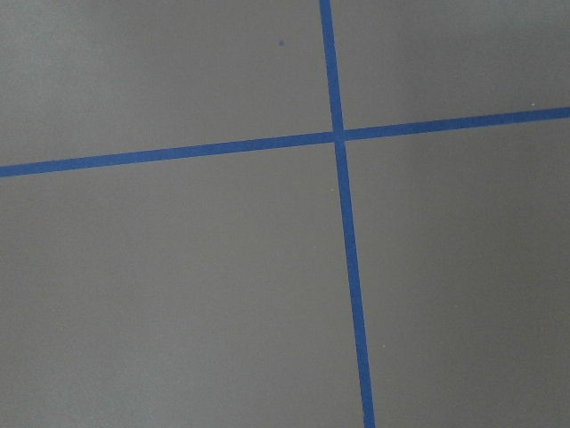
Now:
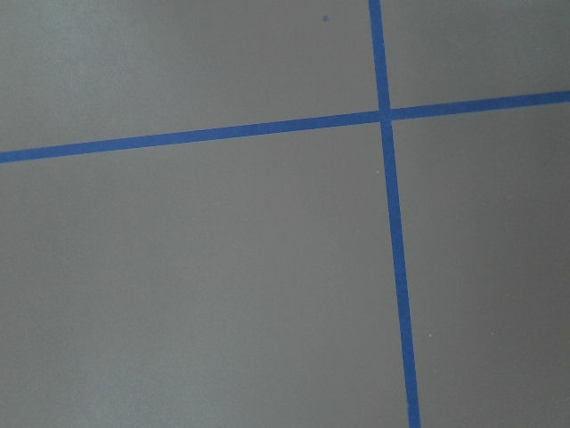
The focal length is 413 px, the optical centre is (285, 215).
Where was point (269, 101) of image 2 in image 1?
[227, 121]
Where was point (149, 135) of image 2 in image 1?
[109, 154]
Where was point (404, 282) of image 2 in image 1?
[359, 295]
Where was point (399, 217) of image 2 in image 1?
[353, 233]
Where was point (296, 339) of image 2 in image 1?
[255, 352]
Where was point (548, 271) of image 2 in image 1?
[492, 283]
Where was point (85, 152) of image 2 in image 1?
[44, 170]
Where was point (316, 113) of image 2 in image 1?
[273, 134]
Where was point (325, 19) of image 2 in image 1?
[281, 44]
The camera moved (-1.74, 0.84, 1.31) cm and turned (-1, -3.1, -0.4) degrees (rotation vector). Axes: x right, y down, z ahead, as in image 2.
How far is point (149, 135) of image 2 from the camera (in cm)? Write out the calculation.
Same point in image 1: (109, 154)
Lens distortion: small
Without the rotation = (109, 154) rotated by (1, 3.1, 0.4) degrees = (135, 147)
Parallax in x = 135 - 149 = -14 px
Pixels from centre = 135 - 285 = -150 px
Depth = (focal length × move right - pixels from centre × move ahead) / parallax = (413 × (-1.74) - (-150) × 1.31) / (-14) = (-718.62 - (-196.5)) / (-14) = -522.12 / (-14) = 37.3 cm
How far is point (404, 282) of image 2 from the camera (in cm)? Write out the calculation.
Same point in image 1: (359, 295)
Lens distortion: small
Without the rotation = (359, 295) rotated by (1, 3.1, 0.4) degrees = (381, 289)
Parallax in x = 381 - 404 = -23 px
Pixels from centre = 381 - 285 = 96 px
Depth = (focal length × move right - pixels from centre × move ahead) / parallax = (413 × (-1.74) - 96 × 1.31) / (-23) = (-718.62 - 125.76) / (-23) = -844.38 / (-23) = 36.7 cm
